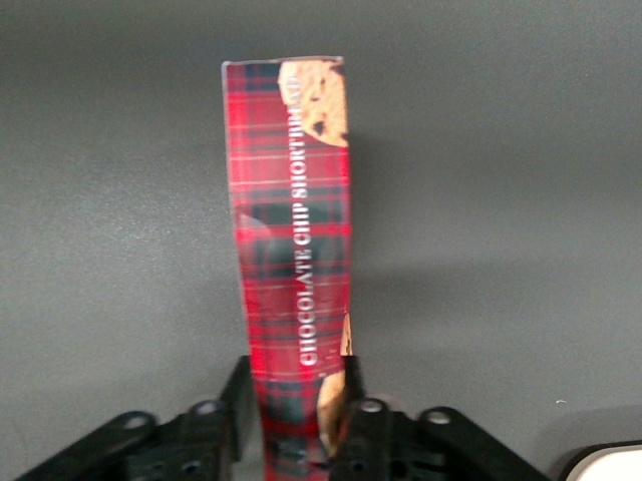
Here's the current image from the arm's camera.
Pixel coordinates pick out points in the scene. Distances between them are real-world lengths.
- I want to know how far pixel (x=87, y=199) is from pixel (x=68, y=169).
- roughly 1.8 cm
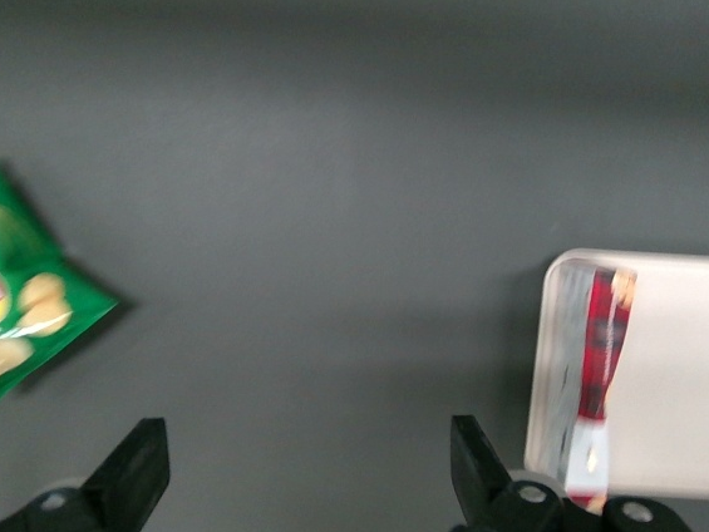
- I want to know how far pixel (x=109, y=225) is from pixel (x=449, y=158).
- roughly 37.0 cm
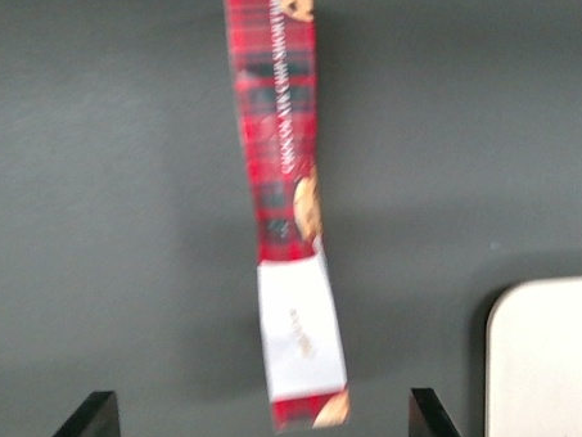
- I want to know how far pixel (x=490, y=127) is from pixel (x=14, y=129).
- roughly 31.3 cm
